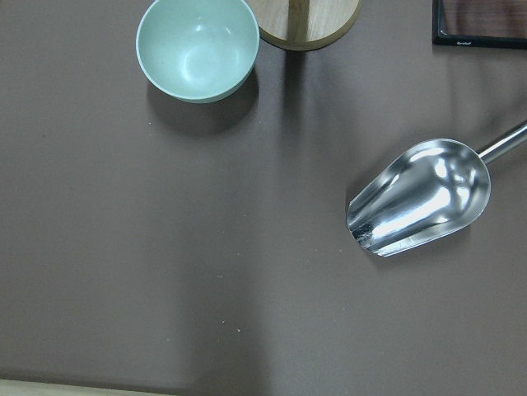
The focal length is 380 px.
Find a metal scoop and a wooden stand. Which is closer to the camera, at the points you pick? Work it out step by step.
Metal scoop: pixel (432, 191), depth ≈ 40.1 cm
Wooden stand: pixel (297, 25), depth ≈ 45.5 cm
Depths: 40.1 < 45.5
Closer to the camera: metal scoop
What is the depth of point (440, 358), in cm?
40.4
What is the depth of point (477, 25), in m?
0.446
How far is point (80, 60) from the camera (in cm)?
47.3
